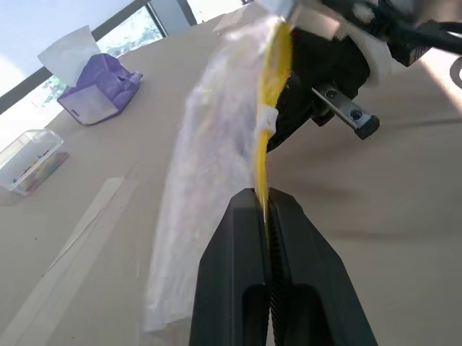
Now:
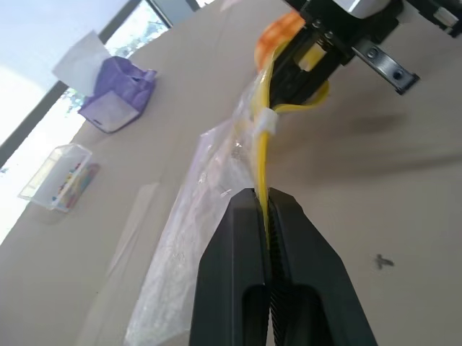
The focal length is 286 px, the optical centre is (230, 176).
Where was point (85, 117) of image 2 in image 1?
[63, 106]
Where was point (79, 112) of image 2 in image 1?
[58, 100]
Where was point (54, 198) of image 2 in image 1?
[14, 180]
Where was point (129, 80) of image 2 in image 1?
[114, 78]
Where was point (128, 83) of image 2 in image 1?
[113, 81]
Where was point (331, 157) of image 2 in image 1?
[283, 172]
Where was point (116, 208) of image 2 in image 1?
[78, 197]
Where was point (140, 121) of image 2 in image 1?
[118, 119]
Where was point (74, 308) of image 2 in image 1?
[14, 290]
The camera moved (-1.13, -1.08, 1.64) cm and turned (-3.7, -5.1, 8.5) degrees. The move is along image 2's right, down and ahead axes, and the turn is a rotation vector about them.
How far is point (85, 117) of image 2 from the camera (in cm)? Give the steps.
In image 1: (63, 106)
Lens distortion: small
With the camera's turn undone = (63, 106) rotated by (3.7, 5.1, -8.5) degrees = (84, 113)
Disparity in y = 113 - 117 = -4 px, too small to triangulate
Depth by eye ≈ 46.8 cm
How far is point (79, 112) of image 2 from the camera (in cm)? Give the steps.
In image 1: (58, 100)
Lens distortion: small
With the camera's turn undone = (58, 100) rotated by (3.7, 5.1, -8.5) degrees = (78, 108)
Disparity in y = 108 - 112 = -4 px, too small to triangulate
Depth by eye ≈ 45.8 cm
